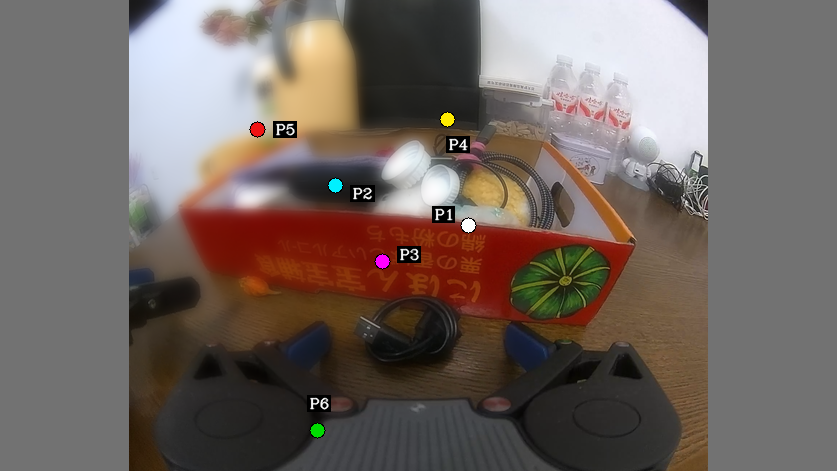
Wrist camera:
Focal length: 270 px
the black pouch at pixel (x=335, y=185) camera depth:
183 mm
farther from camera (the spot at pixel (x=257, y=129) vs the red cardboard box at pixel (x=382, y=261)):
the spot at pixel (x=257, y=129)
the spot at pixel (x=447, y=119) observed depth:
416 mm
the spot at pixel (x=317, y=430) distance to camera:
45 mm
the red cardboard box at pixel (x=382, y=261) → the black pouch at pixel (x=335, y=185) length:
77 mm
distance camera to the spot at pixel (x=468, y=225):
123 mm
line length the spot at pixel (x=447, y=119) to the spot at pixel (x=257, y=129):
589 mm
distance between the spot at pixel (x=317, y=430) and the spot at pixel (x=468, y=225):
103 mm
